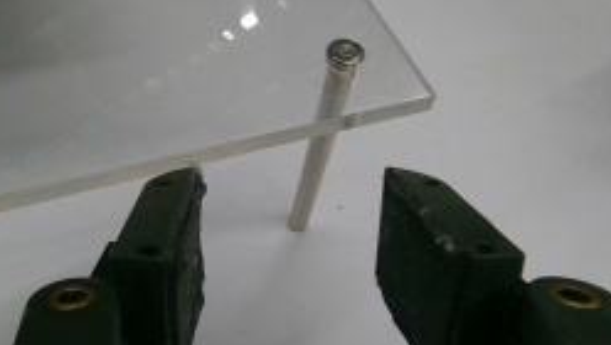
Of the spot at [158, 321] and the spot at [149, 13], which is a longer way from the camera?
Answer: the spot at [149, 13]
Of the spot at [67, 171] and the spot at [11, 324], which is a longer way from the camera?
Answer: the spot at [67, 171]
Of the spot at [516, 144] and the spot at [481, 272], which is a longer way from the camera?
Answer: the spot at [516, 144]
